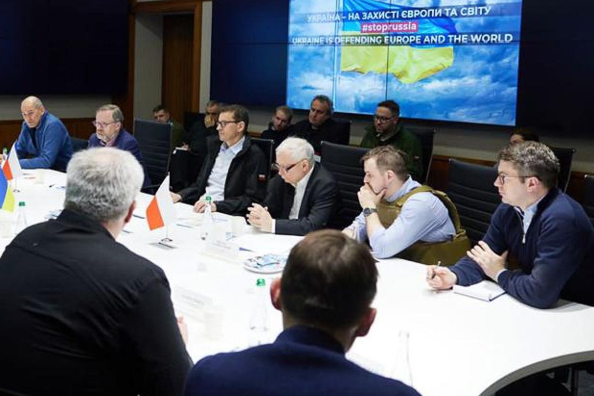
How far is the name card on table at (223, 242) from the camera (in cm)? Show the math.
Opposite edges: (227, 222), (227, 261)
True size ≈ 16.5 cm
Size in pixels = 261 − 222 = 39 px
Focal length ≈ 840 px
Distance from the camera = focal length × true size / size in pixels = 840 × 16.5 / 39 = 355.4 cm
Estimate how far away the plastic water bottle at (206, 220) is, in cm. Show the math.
Opposite edges: (210, 196), (205, 240)
True size ≈ 19.8 cm
Size in pixels = √((210 − 205)² + (240 − 196)²) = 44 px
Distance from the camera = focal length × true size / size in pixels = 840 × 19.8 / 44 = 378.0 cm
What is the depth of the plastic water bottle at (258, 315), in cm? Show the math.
Opposite edges: (260, 277), (257, 344)
True size ≈ 20.6 cm
Size in pixels = √((260 − 257)² + (344 − 277)²) = 67 px
Distance from the camera = focal length × true size / size in pixels = 840 × 20.6 / 67 = 258.3 cm
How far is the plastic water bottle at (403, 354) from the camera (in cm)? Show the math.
Opposite edges: (402, 329), (407, 384)
True size ≈ 13.9 cm
Size in pixels = √((407 − 402)² + (384 − 329)²) = 55 px
Distance from the camera = focal length × true size / size in pixels = 840 × 13.9 / 55 = 212.3 cm
